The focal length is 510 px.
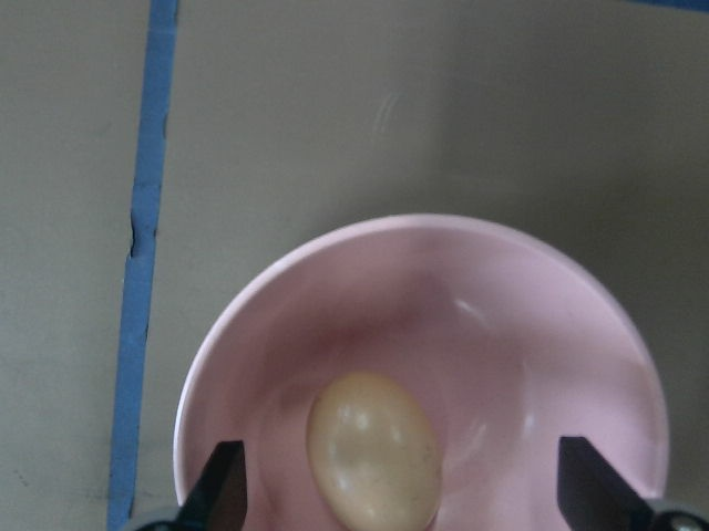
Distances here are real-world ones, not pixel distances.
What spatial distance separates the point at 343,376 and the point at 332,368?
0.013 m

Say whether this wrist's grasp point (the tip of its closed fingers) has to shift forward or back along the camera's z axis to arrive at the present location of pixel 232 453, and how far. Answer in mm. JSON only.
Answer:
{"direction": "back", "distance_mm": 23}

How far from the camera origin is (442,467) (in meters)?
0.195

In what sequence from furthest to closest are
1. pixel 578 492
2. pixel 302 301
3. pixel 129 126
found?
pixel 129 126 → pixel 302 301 → pixel 578 492

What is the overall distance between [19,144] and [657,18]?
23.6cm

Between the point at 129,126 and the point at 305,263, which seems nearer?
the point at 305,263

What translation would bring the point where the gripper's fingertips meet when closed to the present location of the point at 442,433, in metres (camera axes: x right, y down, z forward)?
(0.020, 0.005, 0.033)

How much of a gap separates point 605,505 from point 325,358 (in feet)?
0.329

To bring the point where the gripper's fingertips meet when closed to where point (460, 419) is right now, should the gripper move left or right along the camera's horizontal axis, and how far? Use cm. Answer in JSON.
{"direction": "right", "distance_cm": 2.6}

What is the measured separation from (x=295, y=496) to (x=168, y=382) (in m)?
0.064

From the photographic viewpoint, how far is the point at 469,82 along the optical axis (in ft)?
0.609

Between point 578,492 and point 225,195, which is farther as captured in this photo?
point 225,195

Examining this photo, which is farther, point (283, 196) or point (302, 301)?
point (283, 196)

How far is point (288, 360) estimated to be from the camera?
0.589 ft

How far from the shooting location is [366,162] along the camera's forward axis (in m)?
0.188

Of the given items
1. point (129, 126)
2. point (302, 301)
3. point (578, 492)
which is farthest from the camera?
point (129, 126)

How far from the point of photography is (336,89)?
185mm

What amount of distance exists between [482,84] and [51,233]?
16.7cm

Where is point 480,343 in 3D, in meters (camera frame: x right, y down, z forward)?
(0.044, 0.029, 0.187)

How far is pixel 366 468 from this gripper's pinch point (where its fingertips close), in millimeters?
13

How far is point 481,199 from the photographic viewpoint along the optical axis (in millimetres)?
190

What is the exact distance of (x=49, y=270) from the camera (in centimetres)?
19.0

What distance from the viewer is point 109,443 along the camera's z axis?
0.197 m

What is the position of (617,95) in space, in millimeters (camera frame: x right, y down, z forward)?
(94, -62, 187)

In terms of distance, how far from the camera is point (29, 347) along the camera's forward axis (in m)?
0.193

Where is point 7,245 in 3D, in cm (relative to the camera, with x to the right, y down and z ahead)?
(-13.0, -0.7, 18.9)

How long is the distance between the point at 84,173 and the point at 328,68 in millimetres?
97
